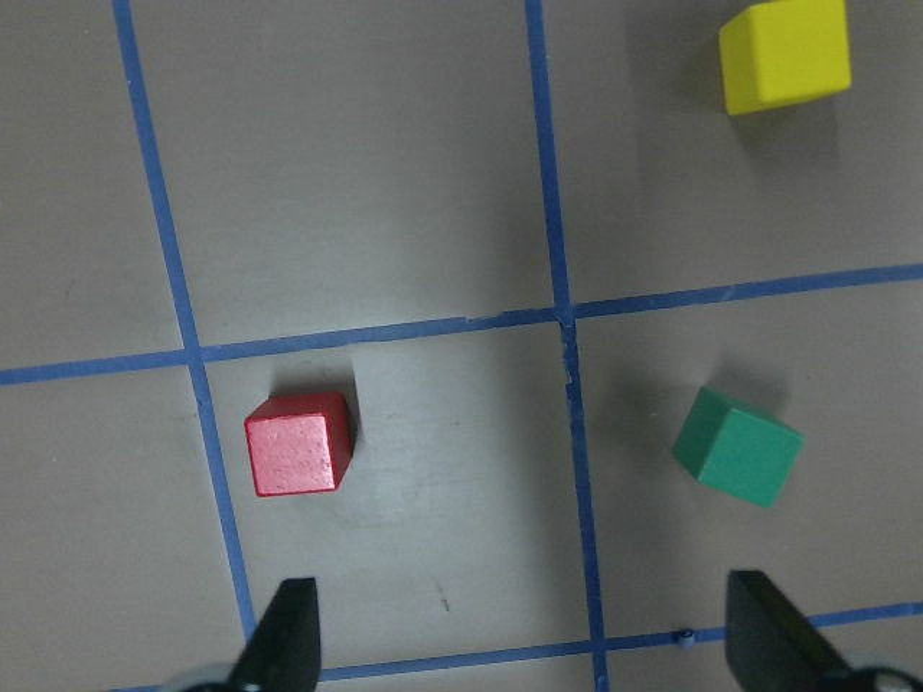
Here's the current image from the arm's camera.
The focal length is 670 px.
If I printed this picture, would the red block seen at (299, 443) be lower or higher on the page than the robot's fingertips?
higher
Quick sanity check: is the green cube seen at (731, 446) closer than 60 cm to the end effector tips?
yes
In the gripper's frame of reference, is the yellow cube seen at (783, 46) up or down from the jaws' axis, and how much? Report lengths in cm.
up 19.5 cm
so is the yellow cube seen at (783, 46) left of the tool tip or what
no
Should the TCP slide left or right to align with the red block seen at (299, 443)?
left
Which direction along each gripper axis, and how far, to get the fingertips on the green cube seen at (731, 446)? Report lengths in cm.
right 14.3 cm, down 2.4 cm, forward 22.8 cm
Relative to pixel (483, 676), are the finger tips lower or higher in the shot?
higher
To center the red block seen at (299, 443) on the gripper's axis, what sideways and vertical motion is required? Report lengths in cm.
left 11.0 cm, down 2.2 cm
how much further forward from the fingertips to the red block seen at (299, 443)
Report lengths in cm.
around 22.8 cm
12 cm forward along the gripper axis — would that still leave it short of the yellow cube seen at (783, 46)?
yes
